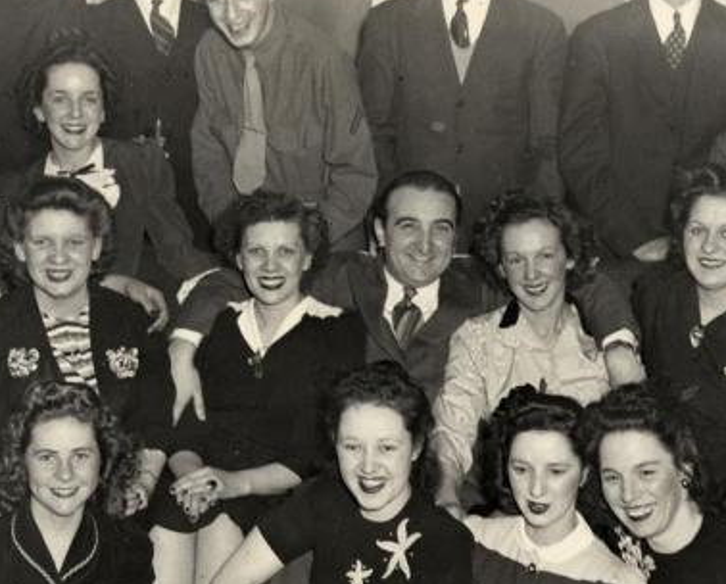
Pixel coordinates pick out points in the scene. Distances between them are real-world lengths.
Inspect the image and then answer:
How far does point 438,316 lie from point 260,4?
27.6 inches

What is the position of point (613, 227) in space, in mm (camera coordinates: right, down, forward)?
(503, -129, 3145)

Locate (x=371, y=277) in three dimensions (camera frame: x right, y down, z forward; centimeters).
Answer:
(2, -3, 309)

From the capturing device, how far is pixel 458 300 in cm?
307

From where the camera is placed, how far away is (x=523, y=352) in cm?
298

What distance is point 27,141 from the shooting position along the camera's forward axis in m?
3.09

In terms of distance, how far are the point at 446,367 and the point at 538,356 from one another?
18 cm

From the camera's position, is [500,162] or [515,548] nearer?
[515,548]

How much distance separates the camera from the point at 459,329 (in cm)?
303

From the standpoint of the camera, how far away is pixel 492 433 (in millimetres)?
2764

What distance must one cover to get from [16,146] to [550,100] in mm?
1060

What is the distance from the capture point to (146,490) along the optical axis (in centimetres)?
289

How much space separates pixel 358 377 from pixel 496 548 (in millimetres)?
377

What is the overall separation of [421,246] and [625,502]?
2.31ft

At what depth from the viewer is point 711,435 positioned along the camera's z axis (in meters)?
2.91

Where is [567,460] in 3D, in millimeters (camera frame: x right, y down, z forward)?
(344, 283, 2635)

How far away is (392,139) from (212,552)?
0.90m

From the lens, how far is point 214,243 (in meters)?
3.14

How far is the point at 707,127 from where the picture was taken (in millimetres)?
3096
